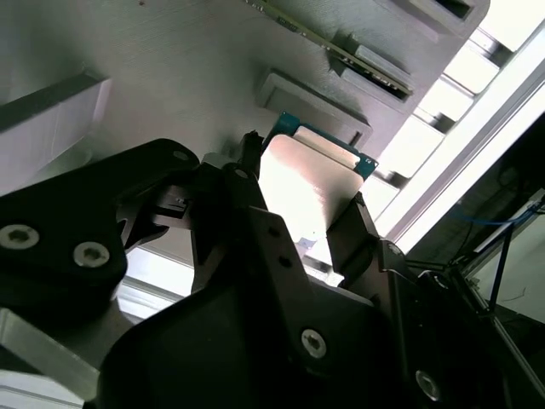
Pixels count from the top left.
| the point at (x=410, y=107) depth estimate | 6.7 in |
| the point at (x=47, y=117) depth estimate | 4.9 in |
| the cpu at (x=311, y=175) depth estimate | 5.5 in |
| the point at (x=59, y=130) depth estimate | 5.5 in |
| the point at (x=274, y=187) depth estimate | 5.5 in |
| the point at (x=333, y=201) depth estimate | 5.8 in |
